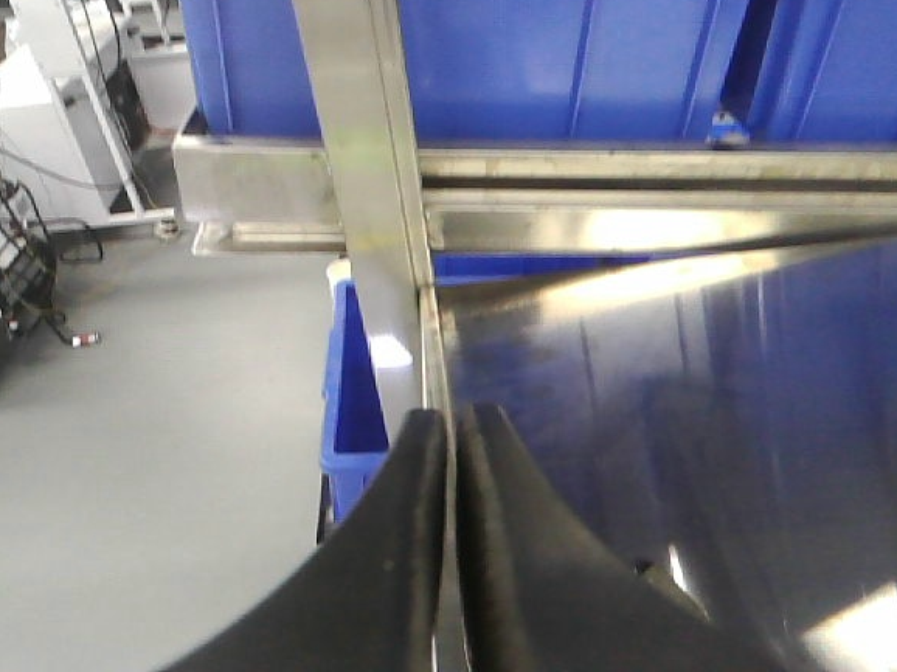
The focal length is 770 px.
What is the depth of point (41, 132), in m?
2.020
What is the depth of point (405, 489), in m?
0.091
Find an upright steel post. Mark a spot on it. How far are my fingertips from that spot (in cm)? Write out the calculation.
Where the fingertips would meet: at (452, 461), depth ≈ 12.0 cm
Upright steel post: at (353, 114), depth ≈ 53.8 cm
Forward = object depth − fingertip depth = 53.8 − 12.0 = 41.8 cm
Right of the fingertips ≈ -6.9 cm
Down from the fingertips ≈ -14.0 cm
Straight-line distance = √(forward² + right² + down²) = √(41.8² + (-6.9)² + (-14.0)²) = 44.6 cm
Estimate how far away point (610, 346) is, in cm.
55.4
